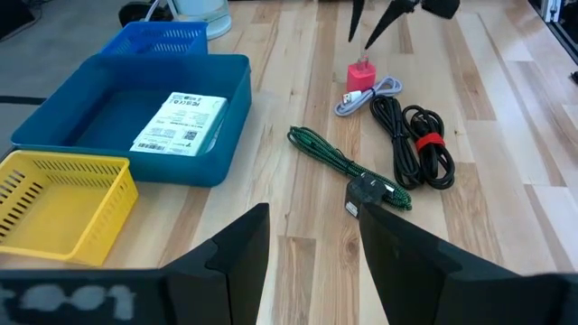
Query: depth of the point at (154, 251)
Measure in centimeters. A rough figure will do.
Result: The z-distance from the camera to the point at (154, 251) is 31 cm.
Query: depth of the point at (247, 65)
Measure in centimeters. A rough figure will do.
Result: The z-distance from the camera to the point at (247, 65) is 39 cm.
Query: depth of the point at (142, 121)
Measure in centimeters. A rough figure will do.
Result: The z-distance from the camera to the point at (142, 121) is 43 cm.
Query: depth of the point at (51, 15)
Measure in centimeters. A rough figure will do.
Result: The z-distance from the camera to the point at (51, 15) is 265 cm.
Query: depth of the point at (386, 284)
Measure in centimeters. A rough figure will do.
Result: The z-distance from the camera to the point at (386, 284) is 8 cm.
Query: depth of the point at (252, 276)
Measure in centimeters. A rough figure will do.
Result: The z-distance from the camera to the point at (252, 276) is 8 cm.
